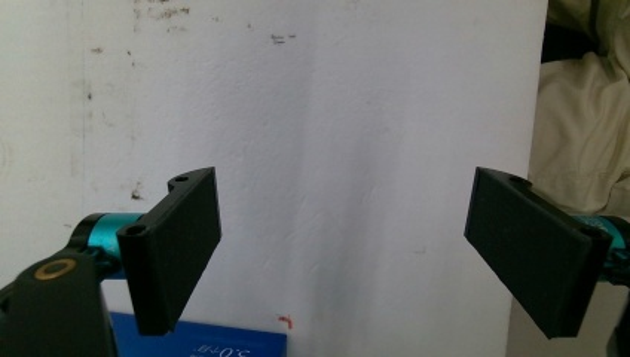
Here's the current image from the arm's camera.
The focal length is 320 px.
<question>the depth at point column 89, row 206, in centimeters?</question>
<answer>About 22.9 centimeters from the camera.</answer>
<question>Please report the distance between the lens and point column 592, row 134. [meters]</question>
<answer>Roughly 0.290 meters from the viewpoint.</answer>
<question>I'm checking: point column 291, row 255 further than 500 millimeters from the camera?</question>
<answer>nope</answer>
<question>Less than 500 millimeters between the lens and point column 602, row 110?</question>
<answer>yep</answer>
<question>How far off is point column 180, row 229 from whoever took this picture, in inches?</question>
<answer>3.1 inches, roughly.</answer>
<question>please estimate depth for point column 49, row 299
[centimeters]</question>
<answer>5.7 centimeters from the camera.</answer>
